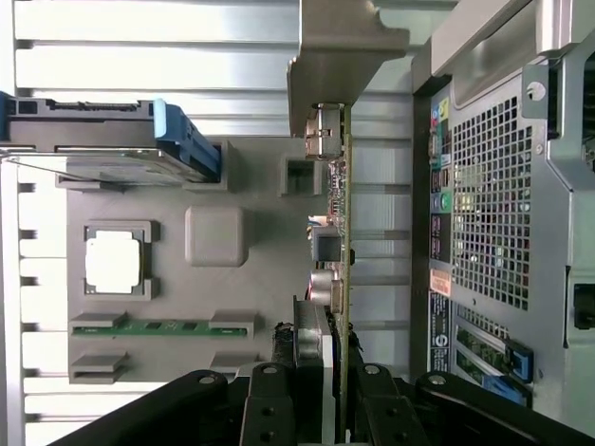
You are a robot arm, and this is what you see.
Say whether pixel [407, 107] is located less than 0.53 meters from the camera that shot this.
Yes.

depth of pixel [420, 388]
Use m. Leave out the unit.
0.100

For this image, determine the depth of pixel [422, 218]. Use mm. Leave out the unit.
307

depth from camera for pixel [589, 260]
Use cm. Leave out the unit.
15.7

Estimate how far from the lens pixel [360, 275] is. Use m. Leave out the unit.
0.325

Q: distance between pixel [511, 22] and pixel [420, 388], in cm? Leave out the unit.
20.5

